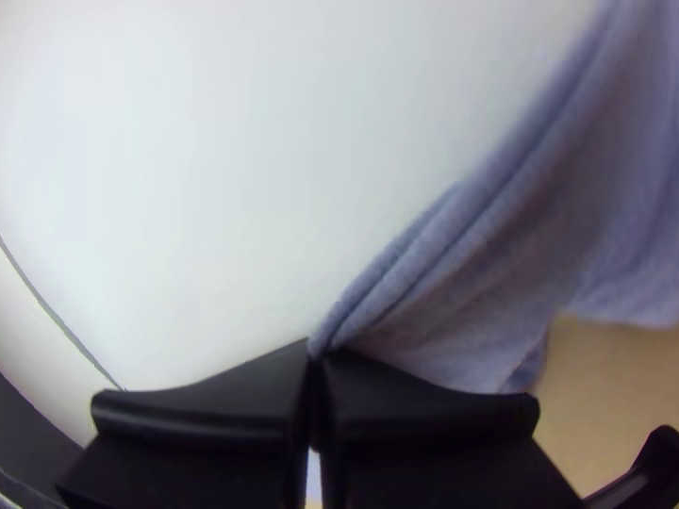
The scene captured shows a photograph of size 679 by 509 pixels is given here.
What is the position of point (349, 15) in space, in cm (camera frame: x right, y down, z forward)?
(2.1, -33.0, 36.1)

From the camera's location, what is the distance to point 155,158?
41.5 cm

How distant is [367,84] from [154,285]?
0.48 metres

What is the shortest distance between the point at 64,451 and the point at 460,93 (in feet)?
5.04

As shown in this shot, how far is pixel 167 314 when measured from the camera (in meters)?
0.53

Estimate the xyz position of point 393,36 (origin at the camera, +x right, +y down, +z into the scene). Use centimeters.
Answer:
(8.2, -30.6, 37.9)

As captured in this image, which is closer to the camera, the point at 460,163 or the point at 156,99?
the point at 156,99

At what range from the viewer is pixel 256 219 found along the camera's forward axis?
1.552ft

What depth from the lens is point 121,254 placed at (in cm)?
47.4

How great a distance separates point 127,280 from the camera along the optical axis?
1.629ft

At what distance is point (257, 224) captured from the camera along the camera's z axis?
1.565ft

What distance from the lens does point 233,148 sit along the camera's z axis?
0.43 meters

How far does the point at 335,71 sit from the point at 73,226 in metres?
0.52

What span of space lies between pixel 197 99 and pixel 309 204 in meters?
0.23

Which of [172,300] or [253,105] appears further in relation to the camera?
[172,300]

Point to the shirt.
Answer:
[580,207]

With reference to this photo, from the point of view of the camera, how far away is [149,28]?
32.8cm

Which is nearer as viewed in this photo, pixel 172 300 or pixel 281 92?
pixel 281 92
